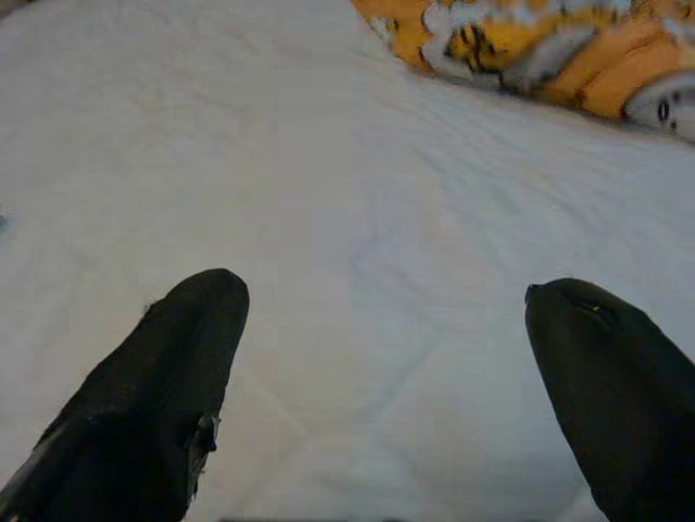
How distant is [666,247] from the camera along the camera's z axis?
340 millimetres

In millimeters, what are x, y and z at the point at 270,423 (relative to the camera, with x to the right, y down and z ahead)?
(-47, 95, 262)

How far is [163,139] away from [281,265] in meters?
0.256

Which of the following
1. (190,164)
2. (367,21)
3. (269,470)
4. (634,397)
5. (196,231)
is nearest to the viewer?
(634,397)

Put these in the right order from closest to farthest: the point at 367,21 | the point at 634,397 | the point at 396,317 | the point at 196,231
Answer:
the point at 634,397
the point at 396,317
the point at 196,231
the point at 367,21

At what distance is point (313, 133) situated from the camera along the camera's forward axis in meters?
0.491

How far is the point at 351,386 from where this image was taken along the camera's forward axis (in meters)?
0.273

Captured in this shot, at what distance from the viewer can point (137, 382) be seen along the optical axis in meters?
0.062

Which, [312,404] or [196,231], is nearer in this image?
[312,404]

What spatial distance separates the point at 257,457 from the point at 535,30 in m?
0.517

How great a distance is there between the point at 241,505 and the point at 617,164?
1.400 ft

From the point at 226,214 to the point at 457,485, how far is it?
27.8 centimetres

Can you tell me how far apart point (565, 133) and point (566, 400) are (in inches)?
17.93

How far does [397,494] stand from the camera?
0.247 m

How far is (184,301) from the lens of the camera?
81mm

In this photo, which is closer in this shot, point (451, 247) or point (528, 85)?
point (451, 247)

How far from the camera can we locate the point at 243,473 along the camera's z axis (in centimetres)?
24.9

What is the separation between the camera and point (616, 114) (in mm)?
471

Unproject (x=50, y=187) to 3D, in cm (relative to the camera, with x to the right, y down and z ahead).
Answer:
(-29.3, -7.3, 43.0)

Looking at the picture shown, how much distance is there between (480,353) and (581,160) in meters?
0.258

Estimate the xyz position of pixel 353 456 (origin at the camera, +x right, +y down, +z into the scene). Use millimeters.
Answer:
(2, 111, 253)

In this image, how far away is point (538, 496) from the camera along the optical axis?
0.809 ft

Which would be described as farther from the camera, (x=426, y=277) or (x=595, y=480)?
(x=426, y=277)
